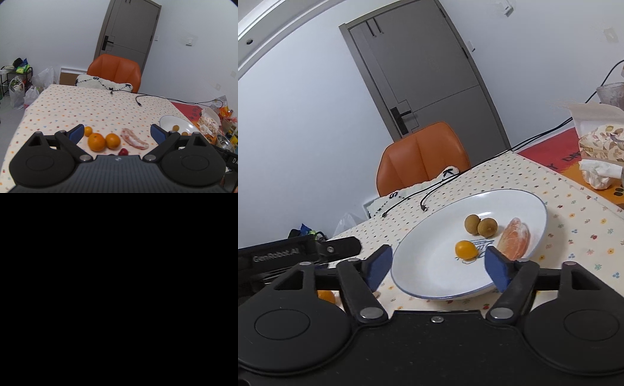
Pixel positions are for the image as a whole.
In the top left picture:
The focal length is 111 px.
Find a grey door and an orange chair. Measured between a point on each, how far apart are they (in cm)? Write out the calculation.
Grey door: pixel (129, 30), depth ≈ 149.1 cm
Orange chair: pixel (114, 69), depth ≈ 97.9 cm
Gap across the image ≈ 85.1 cm
Depth gap = 149.1 - 97.9 = 51.2 cm
Straight-line distance = sqrt(gap across the image^2 + depth gap^2) = sqrt(85.1^2 + 51.2^2) = 99.3 cm
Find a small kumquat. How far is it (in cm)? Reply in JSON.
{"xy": [87, 130], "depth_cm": 25.9}
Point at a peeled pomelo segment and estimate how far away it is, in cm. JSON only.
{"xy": [134, 140], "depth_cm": 26.8}
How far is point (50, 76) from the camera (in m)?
1.279
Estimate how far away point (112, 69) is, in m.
0.976
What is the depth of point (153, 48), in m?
1.630
